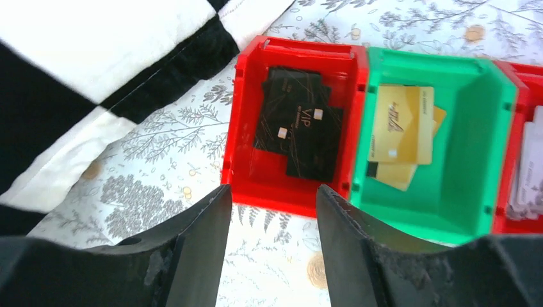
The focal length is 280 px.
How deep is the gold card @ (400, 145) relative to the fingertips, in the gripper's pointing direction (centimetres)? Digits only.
12.5
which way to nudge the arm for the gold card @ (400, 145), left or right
right
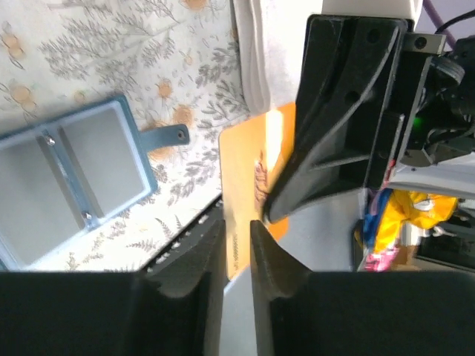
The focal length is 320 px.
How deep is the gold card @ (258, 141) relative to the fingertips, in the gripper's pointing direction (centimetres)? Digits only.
2.9
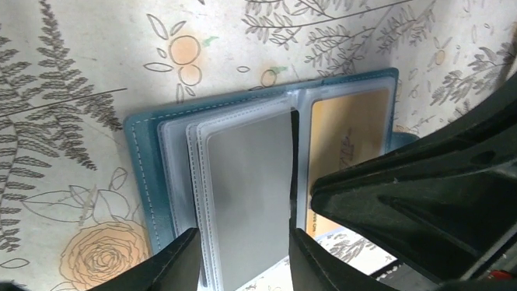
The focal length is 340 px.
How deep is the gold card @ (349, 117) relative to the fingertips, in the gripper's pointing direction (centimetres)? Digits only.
6.8
